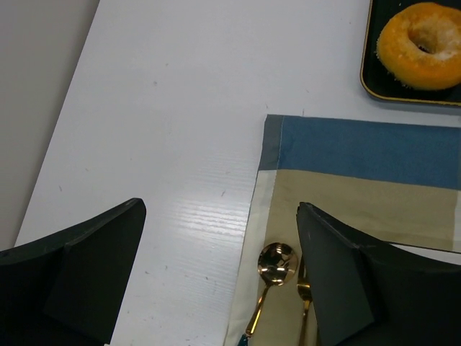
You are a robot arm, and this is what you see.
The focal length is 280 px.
Question: Between the placemat near 360,151 and the gold spoon near 276,259, which lies closer to the gripper fingers?
Answer: The gold spoon.

